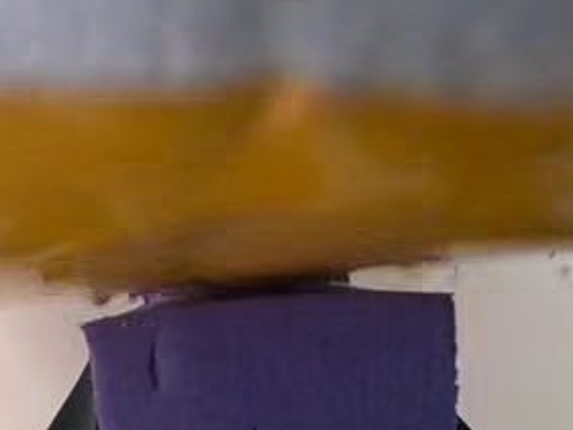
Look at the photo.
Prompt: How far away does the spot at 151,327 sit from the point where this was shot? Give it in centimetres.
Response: 6.0 centimetres

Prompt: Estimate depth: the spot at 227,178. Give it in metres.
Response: 0.055 metres

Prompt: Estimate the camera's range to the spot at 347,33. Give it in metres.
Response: 0.051 metres

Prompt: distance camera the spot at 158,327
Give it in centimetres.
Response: 6.0 centimetres

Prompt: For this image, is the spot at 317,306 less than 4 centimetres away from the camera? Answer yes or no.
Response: no

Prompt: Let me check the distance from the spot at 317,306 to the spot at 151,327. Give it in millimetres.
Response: 13 millimetres

